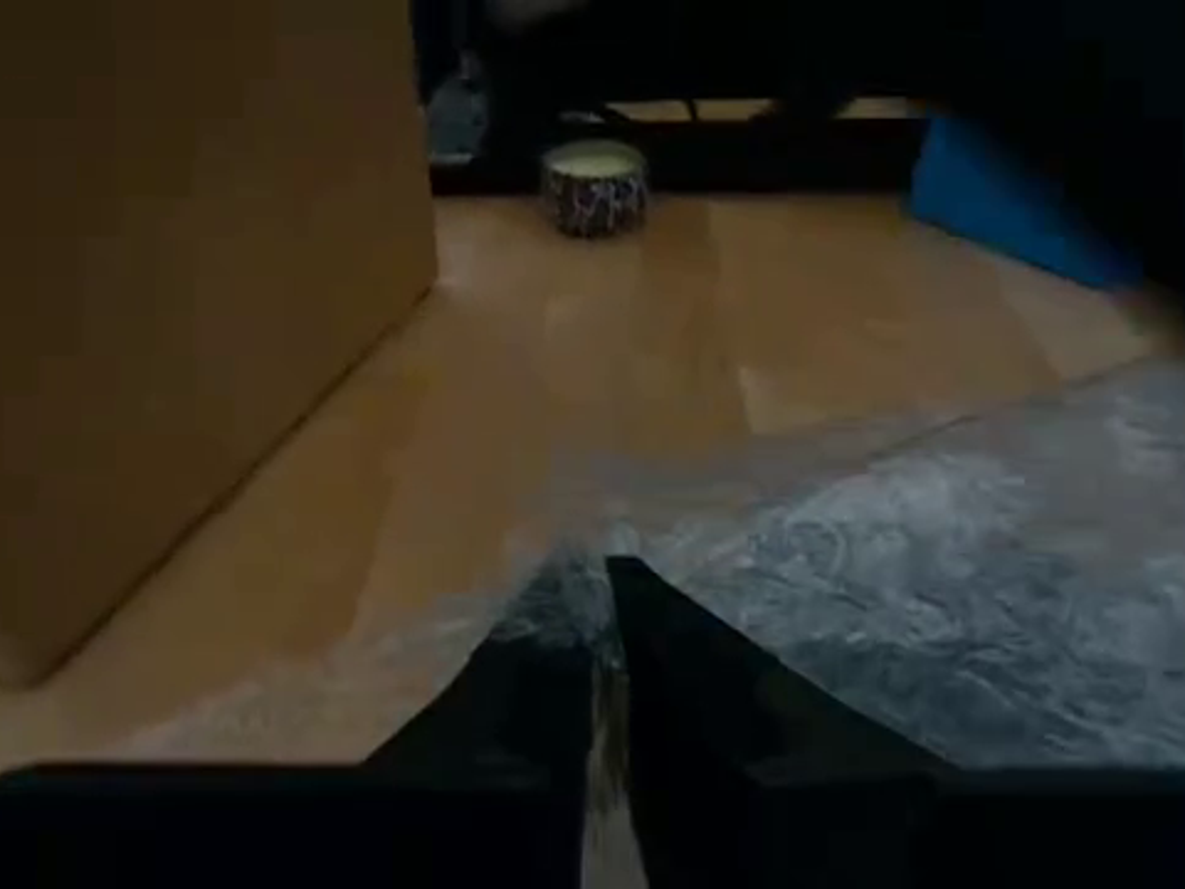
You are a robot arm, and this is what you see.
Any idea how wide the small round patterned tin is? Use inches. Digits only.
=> 2.3
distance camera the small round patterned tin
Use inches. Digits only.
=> 17.1
